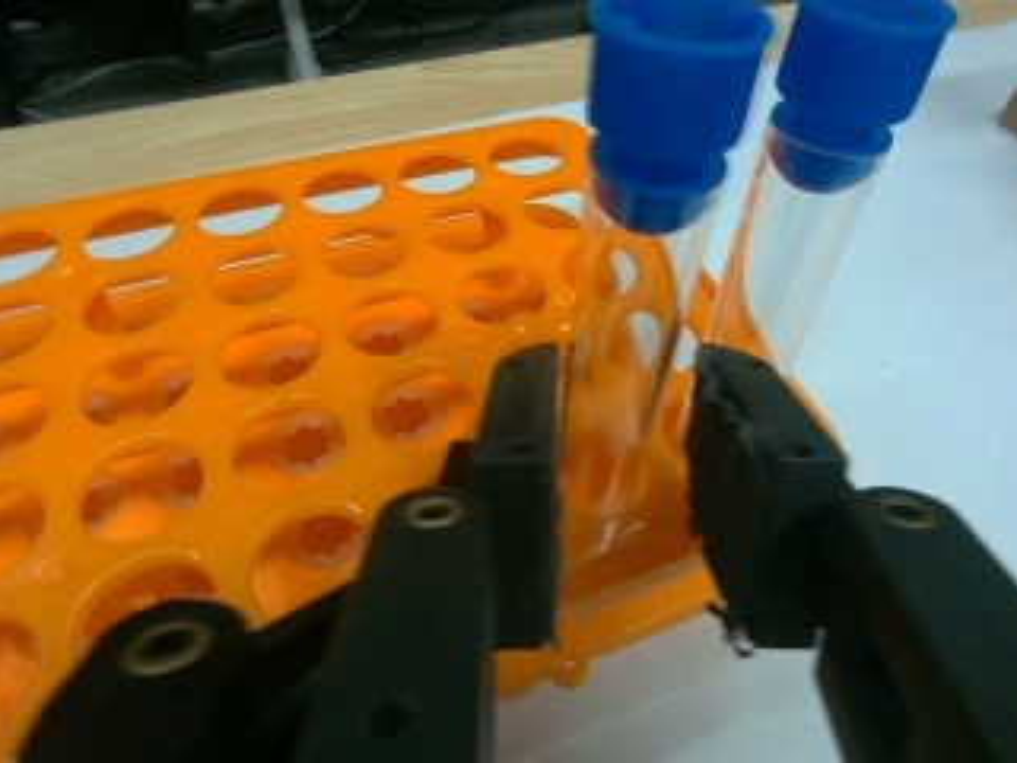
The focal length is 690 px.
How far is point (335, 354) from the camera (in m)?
0.126
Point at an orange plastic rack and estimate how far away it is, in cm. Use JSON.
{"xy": [195, 354], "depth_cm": 12.4}
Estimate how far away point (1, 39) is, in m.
1.429
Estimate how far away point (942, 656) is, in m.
0.048
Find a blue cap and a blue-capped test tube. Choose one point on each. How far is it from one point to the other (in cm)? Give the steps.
Blue cap: at (678, 52), depth ≈ 5.4 cm
Blue-capped test tube: at (862, 42), depth ≈ 6.8 cm
Gap across the image ≈ 2.2 cm
Depth gap = 6.8 − 5.4 = 1.4 cm
Distance = √(gap across the image² + depth gap²) = √(2.2² + 1.4²) = 2.6 cm
